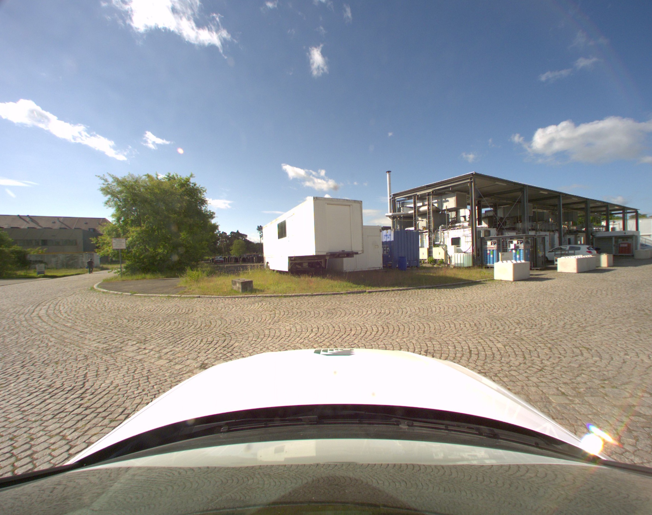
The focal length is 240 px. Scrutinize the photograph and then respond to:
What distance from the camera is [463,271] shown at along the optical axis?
13383mm

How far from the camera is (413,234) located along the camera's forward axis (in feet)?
57.5

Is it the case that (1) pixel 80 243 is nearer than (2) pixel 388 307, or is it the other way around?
(2) pixel 388 307

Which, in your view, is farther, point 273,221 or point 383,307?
point 273,221

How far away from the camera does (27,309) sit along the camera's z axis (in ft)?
27.7

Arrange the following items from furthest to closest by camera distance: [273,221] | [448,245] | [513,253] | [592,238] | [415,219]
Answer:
[592,238]
[415,219]
[448,245]
[273,221]
[513,253]

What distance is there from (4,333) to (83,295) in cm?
720

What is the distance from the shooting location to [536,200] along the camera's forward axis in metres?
27.2

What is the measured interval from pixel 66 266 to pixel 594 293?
53723 millimetres

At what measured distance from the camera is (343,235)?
11.0 metres

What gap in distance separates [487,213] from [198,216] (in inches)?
1329

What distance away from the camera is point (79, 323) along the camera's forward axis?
6383 mm

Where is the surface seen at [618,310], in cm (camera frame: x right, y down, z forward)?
(692, 129, 586)

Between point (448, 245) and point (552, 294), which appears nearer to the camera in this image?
point (552, 294)

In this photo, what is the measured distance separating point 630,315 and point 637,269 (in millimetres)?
14355

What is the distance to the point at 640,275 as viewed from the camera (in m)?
11.5

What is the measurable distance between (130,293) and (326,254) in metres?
8.85

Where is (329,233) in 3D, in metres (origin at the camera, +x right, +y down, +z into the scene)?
(-0.07, -0.98, 10.71)

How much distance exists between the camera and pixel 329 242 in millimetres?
10699

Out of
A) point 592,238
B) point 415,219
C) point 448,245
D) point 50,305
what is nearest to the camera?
point 50,305

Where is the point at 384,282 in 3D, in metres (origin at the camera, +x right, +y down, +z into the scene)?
(2.36, 1.13, 10.55)

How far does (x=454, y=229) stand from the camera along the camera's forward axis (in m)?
20.9

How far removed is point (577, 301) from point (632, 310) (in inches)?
40.0
